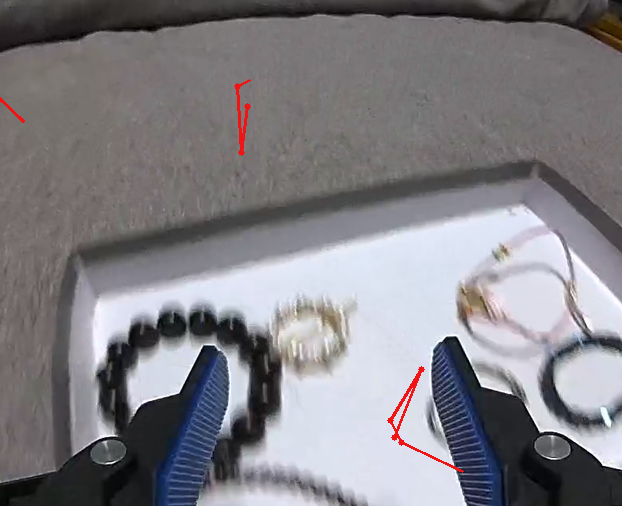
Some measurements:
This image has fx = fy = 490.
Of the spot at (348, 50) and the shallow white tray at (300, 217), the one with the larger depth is the spot at (348, 50).
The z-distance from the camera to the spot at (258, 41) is 55 cm.
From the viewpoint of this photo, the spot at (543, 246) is 29 cm away.
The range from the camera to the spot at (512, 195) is 31 cm.
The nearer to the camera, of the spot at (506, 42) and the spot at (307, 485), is the spot at (307, 485).
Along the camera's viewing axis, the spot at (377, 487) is 18 cm out.
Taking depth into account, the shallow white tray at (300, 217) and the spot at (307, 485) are 14 cm apart.
